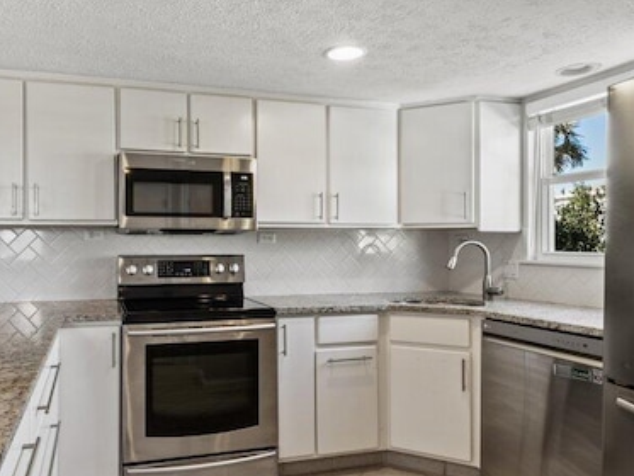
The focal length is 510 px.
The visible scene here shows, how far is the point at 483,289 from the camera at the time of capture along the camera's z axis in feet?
10.9

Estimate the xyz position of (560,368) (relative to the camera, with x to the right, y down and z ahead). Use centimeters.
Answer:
(100, 55, 236)

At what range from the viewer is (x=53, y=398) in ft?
6.20

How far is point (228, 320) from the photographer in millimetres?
2536

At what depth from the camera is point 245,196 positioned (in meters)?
2.86

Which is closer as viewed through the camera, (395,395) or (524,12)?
(524,12)

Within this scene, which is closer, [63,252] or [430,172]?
[63,252]

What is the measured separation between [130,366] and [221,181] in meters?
1.11

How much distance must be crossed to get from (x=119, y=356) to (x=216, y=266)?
857 mm

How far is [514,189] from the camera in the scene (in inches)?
133

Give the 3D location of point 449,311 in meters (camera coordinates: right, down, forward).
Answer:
(0.68, 0.40, 2.87)

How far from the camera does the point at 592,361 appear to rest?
88.7 inches

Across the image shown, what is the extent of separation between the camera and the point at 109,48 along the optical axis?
2.22m

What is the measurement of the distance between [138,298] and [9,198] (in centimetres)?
89

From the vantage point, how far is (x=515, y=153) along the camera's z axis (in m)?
3.40

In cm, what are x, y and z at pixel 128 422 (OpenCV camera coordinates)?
(-91, 89, 232)

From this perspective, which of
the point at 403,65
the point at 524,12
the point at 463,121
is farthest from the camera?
the point at 463,121

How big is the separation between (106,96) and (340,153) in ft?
4.73

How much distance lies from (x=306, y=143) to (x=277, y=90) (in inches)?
14.1

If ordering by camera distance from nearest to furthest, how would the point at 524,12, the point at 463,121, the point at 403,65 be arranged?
the point at 524,12, the point at 403,65, the point at 463,121

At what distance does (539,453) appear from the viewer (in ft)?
8.04

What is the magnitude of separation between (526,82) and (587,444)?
188 cm

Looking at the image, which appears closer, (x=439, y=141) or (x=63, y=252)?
(x=63, y=252)
